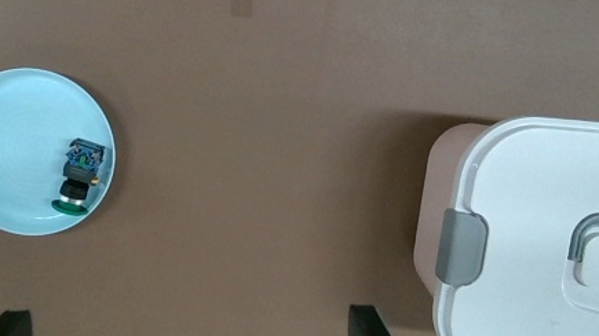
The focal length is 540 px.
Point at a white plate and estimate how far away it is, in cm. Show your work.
Position in the image: (13, 126)
Edges: (29, 69), (29, 234)
Size in the image = 234 - 69 = 165 px
True size ~ 18.2 cm
Depth = focal length * true size / size in the image = 540 * 18.2 / 165 = 59.6 cm
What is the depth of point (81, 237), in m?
0.605
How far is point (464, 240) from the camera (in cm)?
45.4
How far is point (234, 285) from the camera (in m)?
0.617
